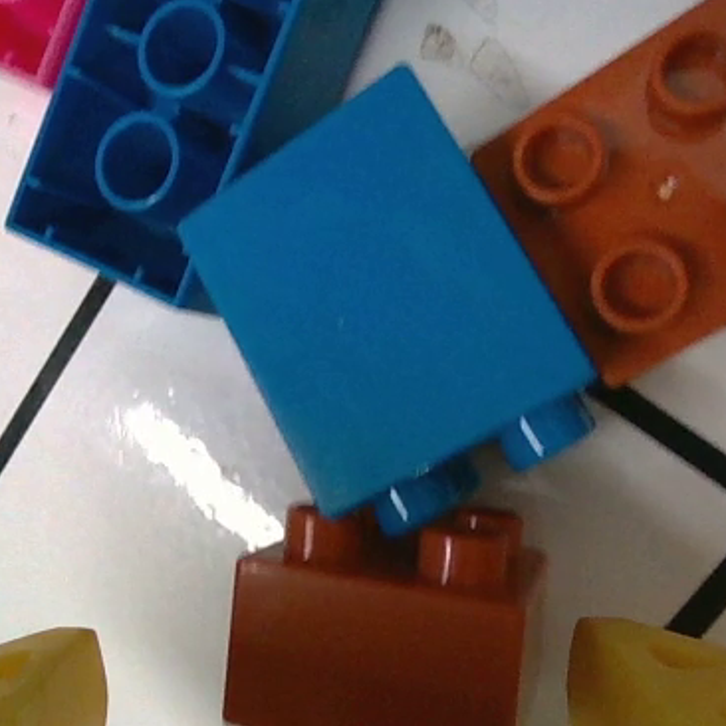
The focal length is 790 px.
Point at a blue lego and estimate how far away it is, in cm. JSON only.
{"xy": [405, 340], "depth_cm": 8.3}
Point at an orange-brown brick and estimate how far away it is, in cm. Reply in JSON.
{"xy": [675, 191], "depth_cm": 8.4}
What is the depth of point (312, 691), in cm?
8.9
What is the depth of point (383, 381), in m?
0.083
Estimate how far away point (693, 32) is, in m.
0.082
